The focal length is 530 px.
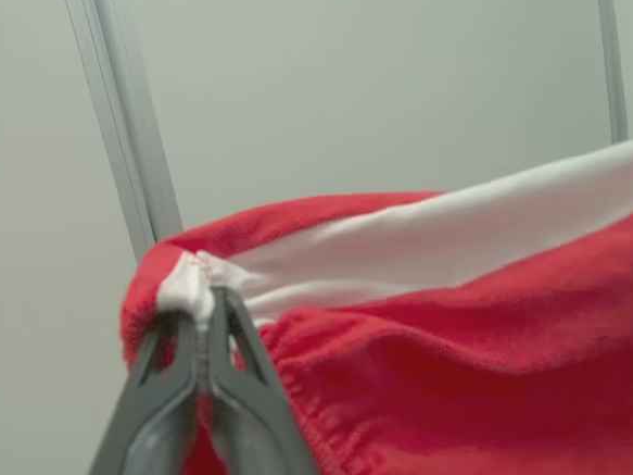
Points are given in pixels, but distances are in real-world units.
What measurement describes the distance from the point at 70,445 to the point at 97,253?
21.9 centimetres

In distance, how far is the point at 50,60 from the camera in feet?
1.763

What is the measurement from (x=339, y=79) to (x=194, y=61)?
232 millimetres

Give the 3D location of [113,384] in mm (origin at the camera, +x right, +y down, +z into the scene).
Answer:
(-233, 171, 585)

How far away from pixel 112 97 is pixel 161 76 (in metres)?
0.066

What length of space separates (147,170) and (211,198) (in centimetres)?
9.2

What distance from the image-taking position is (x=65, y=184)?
55.0 centimetres

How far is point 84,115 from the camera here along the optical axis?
22.12 inches

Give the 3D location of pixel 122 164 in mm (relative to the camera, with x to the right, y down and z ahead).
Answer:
(-223, -85, 595)

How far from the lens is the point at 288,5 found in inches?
28.57

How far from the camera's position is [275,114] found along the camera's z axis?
28.55 inches

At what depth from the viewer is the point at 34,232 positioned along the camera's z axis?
52.7 centimetres

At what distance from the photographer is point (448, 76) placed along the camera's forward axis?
945 mm

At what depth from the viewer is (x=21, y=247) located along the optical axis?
20.39 inches
